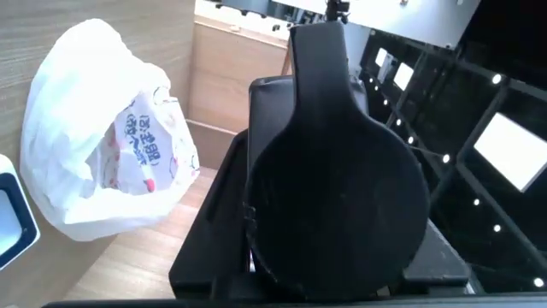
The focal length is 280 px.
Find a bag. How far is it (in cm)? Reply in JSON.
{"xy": [85, 111], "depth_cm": 31.2}
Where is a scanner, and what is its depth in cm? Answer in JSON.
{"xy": [10, 227], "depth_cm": 27.3}
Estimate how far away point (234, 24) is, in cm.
73.0
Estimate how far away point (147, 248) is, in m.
0.60
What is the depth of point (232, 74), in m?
0.78
